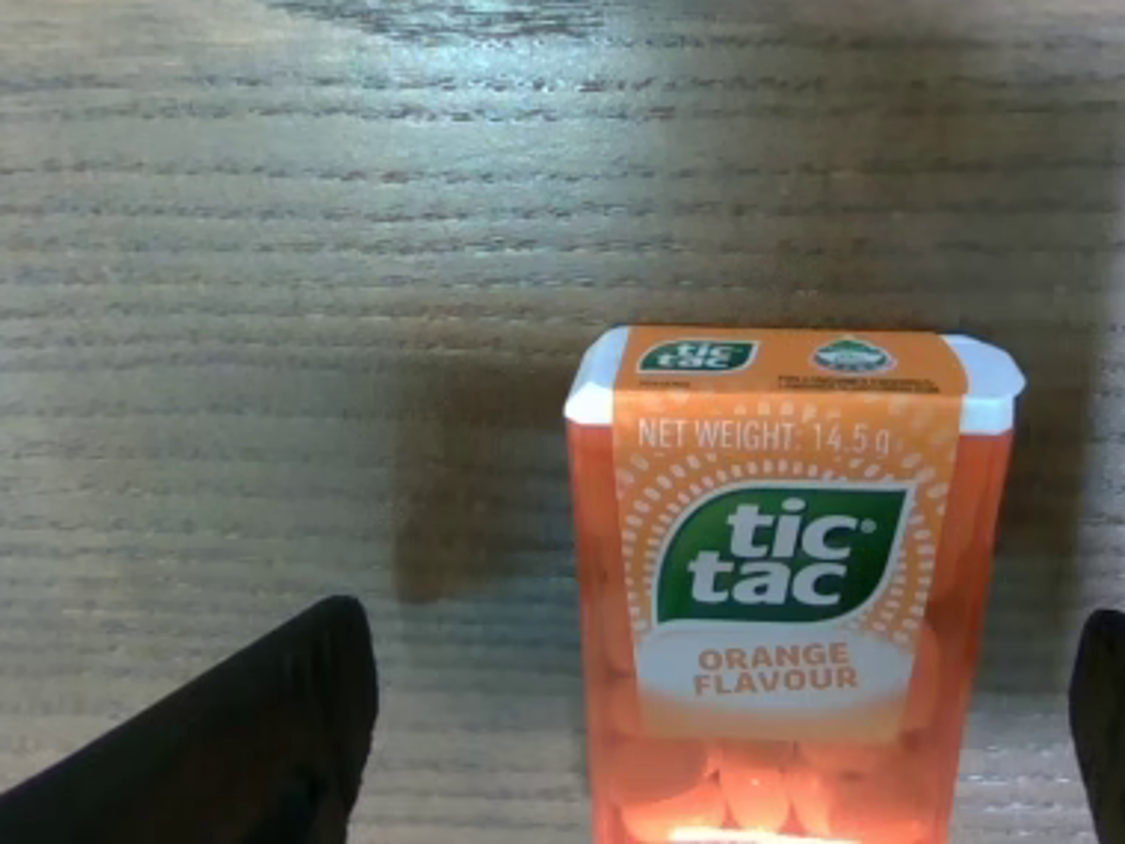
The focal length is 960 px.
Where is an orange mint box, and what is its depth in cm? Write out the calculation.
Position in the image: (791, 454)
Edges: (581, 584), (987, 584)
Size in the image = 987 - 581 = 406 px
Actual size ≈ 3.6 cm
Depth = focal length × actual size / size in the image = 960 × 3.6 / 406 = 8.5 cm
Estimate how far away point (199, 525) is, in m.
0.104
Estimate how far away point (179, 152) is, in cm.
9.1
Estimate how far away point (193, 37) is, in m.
0.087
